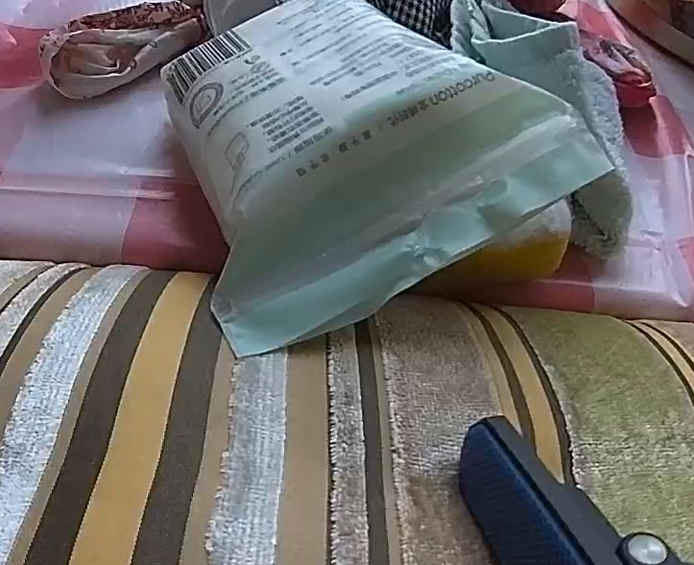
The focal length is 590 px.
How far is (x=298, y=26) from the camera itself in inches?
6.94

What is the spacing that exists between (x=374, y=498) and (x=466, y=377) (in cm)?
4.3

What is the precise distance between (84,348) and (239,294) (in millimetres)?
38

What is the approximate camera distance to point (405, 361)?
0.446ft

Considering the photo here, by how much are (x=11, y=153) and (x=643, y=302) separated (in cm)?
25.0

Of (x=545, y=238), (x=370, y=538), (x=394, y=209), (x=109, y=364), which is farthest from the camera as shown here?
(x=545, y=238)

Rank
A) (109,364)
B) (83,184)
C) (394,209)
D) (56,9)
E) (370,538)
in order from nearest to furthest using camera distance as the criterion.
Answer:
(370,538)
(109,364)
(394,209)
(83,184)
(56,9)

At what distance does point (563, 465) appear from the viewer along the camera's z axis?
120 mm

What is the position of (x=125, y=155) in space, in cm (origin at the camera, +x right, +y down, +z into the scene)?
(-8.1, -4.7, 20.5)

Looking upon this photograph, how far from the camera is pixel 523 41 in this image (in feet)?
0.585

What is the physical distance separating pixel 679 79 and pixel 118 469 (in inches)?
15.31

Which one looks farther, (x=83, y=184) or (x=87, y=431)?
(x=83, y=184)

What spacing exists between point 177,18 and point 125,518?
220 mm

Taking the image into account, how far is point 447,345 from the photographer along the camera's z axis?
0.146 m

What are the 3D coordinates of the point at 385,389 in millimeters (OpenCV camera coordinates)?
(9, 23, 127)

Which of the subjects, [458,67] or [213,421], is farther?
[458,67]

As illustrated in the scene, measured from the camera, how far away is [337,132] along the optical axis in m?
0.140

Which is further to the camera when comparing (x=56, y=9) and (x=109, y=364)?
(x=56, y=9)

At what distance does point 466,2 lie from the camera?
231 millimetres

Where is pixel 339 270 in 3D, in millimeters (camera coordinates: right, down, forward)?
(-2, -3, 138)

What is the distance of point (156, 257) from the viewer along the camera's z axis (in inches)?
7.17

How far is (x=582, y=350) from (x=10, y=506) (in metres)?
0.145

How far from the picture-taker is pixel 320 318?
134mm
